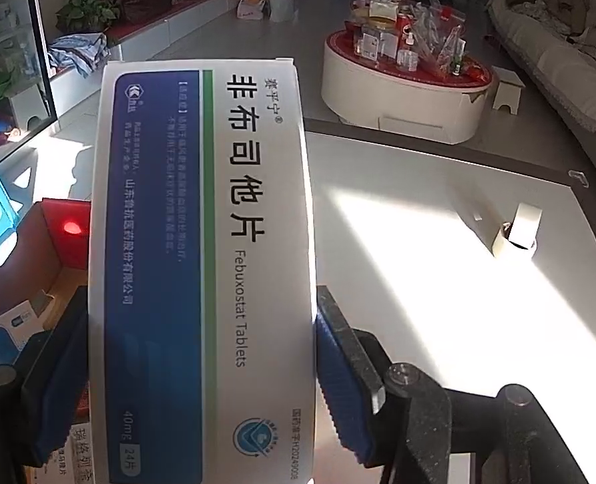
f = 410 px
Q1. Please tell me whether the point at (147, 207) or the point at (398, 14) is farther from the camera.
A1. Of the point at (147, 207) and the point at (398, 14), the one sitting further away is the point at (398, 14).

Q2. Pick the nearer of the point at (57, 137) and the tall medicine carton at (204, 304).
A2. Looking at the point at (57, 137) and the tall medicine carton at (204, 304), the camera sits closer to the tall medicine carton at (204, 304).

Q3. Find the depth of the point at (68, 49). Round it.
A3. Seen from the camera, the point at (68, 49) lies at a depth of 5 feet.

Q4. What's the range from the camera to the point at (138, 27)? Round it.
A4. The distance between the camera and the point at (138, 27) comes out to 6 feet.

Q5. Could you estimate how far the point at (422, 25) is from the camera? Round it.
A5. The point at (422, 25) has a depth from the camera of 5 feet.

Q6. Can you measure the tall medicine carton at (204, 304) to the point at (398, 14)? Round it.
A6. The vector from the tall medicine carton at (204, 304) to the point at (398, 14) has a length of 6 feet.

